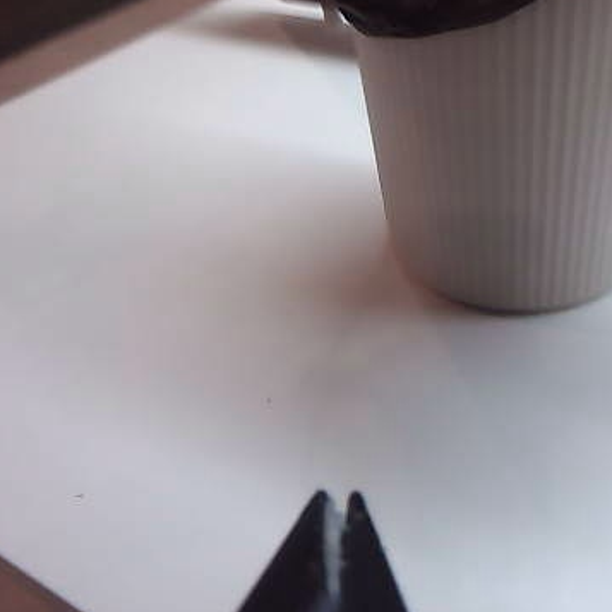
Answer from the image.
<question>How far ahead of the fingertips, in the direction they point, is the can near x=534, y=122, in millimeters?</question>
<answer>321 millimeters</answer>
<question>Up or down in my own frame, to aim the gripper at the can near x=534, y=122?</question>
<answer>down</answer>
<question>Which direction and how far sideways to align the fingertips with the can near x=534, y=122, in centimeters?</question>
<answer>7.2 centimeters to the right</answer>
